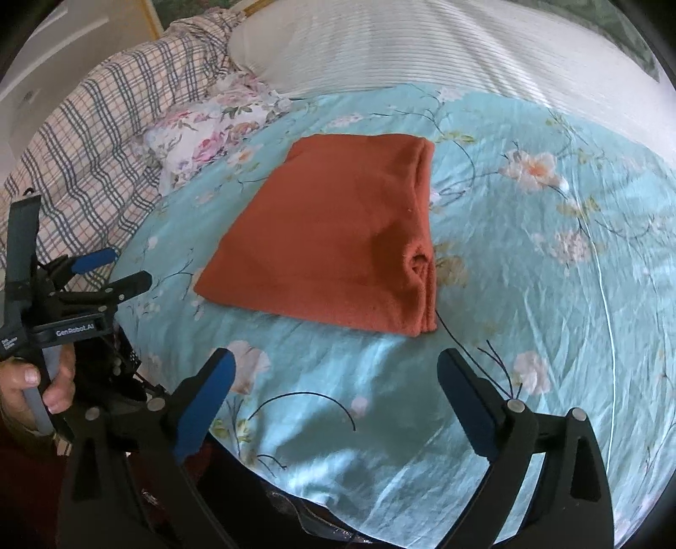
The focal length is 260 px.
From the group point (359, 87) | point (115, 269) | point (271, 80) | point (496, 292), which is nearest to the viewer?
point (496, 292)

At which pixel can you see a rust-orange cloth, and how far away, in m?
[333,236], 0.242 m

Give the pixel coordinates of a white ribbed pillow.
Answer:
(402, 46)

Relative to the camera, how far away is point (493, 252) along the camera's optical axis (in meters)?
0.211

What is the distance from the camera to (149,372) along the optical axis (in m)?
0.278

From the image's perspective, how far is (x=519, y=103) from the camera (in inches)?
13.33

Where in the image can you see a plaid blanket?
(97, 139)

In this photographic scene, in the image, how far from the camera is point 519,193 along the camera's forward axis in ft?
0.820

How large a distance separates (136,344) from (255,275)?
0.248 meters

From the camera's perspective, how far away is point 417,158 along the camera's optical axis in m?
0.271

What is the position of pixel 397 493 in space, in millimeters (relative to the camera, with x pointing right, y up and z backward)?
(39, -130, -117)

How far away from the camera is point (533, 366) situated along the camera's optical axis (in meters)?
0.130

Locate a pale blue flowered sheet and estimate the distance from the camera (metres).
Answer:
(527, 295), 0.165 metres

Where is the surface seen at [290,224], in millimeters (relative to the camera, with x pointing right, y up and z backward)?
(-44, 58, -263)

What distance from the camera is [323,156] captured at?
1.121ft

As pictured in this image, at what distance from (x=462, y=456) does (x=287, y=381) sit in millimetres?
143

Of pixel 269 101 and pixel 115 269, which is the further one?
pixel 269 101

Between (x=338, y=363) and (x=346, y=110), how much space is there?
1.776ft

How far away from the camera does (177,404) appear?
0.068 meters

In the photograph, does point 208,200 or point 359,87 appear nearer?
point 208,200

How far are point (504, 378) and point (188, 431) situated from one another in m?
0.175
